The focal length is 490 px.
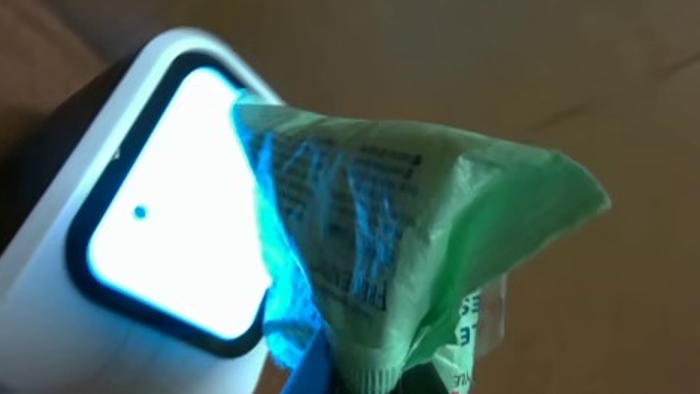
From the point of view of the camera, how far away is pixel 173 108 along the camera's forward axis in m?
0.144

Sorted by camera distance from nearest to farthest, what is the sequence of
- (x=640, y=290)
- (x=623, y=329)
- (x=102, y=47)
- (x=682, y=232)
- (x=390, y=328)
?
(x=390, y=328) < (x=102, y=47) < (x=682, y=232) < (x=640, y=290) < (x=623, y=329)

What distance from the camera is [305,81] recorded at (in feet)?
0.812

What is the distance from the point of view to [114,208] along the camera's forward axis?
0.419 feet

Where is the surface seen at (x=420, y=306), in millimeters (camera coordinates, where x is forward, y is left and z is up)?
(81, -12, -18)

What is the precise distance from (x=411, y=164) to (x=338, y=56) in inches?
6.61

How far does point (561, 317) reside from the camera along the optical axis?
347mm

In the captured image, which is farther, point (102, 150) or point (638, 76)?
point (638, 76)

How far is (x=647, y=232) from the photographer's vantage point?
287 millimetres

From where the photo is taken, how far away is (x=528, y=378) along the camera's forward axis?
1.321ft

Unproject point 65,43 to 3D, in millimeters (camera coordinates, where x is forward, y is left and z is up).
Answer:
(222, 127, 69)

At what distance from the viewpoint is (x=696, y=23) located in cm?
20.6

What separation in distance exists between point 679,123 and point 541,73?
79 mm

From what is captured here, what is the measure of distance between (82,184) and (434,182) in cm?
9.0

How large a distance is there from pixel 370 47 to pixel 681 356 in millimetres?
337

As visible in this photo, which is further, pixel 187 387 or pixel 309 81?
pixel 309 81

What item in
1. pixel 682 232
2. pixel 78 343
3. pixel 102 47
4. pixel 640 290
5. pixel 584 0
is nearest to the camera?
pixel 78 343

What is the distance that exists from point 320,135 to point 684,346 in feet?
1.260

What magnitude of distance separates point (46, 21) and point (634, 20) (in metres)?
0.260

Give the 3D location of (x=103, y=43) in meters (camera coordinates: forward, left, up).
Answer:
(0.240, 0.119, 0.075)

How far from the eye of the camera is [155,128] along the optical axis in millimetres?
139

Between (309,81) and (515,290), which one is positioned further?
(515,290)

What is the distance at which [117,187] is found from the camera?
0.129m
